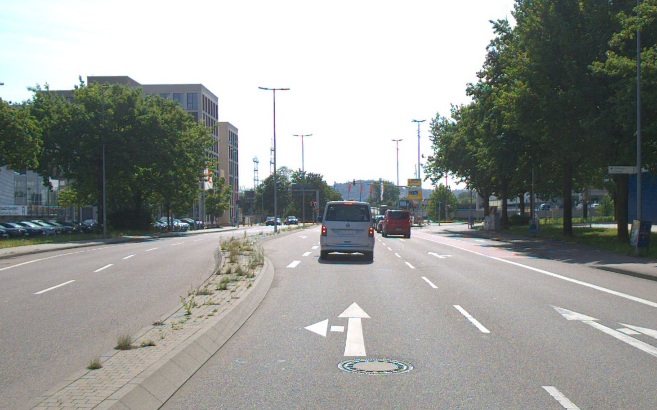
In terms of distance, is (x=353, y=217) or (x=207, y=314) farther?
(x=353, y=217)

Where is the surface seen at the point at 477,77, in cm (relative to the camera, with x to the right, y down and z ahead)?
(992, -812, 4801)

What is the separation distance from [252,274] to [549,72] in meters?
23.7

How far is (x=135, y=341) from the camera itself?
7740 millimetres

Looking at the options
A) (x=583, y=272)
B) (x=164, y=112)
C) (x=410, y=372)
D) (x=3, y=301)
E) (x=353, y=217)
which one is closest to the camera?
(x=410, y=372)

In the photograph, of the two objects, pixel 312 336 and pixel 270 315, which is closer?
pixel 312 336

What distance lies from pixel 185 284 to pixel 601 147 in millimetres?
23114

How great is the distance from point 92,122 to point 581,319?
4563 cm

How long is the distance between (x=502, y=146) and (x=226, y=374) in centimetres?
4093

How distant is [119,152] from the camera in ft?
175

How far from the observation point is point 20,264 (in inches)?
1077

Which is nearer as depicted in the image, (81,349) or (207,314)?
(81,349)

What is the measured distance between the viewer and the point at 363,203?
2416 cm

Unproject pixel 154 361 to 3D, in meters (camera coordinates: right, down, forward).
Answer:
(-1.59, 1.37, 6.77)

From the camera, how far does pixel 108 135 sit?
5197 cm

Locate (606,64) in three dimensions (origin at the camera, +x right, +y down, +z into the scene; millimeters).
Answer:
(10688, -5148, 27433)

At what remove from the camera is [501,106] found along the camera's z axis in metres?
38.8

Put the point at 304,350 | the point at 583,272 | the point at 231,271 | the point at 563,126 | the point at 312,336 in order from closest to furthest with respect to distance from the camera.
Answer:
the point at 304,350 < the point at 312,336 < the point at 231,271 < the point at 583,272 < the point at 563,126

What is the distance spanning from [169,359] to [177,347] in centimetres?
65

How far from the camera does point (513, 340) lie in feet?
29.0

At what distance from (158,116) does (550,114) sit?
29.9 m

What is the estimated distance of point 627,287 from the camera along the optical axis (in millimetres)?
15429

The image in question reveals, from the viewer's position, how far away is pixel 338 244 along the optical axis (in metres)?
24.0
